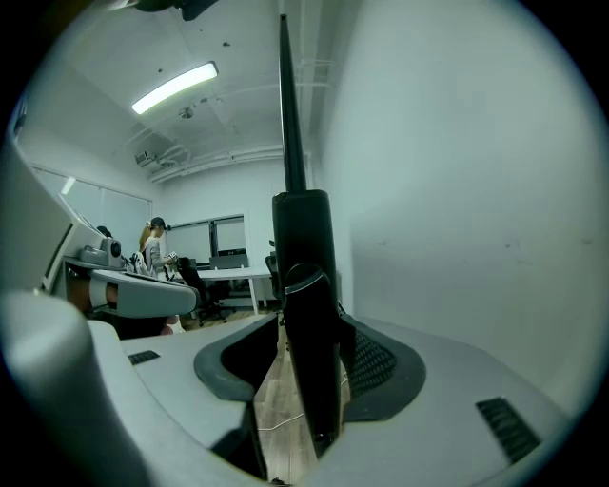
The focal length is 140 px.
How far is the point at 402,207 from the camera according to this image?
705 millimetres

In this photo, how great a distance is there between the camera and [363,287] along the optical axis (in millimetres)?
1314

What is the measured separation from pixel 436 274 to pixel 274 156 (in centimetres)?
289.2

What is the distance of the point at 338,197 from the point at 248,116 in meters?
2.407

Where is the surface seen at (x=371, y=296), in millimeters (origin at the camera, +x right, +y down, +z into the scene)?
(569, 461, 1146)

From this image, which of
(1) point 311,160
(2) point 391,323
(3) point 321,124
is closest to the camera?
(2) point 391,323

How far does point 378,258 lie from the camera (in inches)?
40.43

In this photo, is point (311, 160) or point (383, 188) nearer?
point (383, 188)

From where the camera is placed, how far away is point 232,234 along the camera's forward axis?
270.8 cm

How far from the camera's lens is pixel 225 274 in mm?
2102

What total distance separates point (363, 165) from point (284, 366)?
195.2 centimetres

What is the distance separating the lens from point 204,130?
2136 mm

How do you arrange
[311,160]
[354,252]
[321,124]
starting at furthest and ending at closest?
[311,160] > [321,124] > [354,252]

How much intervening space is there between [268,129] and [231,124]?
76.8 centimetres

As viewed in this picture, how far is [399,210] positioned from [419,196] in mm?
176

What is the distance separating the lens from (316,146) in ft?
8.960

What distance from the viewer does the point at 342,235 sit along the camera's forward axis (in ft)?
6.124

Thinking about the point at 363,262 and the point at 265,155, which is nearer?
the point at 363,262

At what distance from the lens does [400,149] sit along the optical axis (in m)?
0.619

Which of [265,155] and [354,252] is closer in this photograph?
[354,252]

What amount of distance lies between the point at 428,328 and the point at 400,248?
458mm

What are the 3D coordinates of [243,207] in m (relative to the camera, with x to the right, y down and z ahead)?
(-1.234, -0.698, 2.641)

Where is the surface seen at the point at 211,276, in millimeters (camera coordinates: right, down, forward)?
(-1479, 517, 1991)
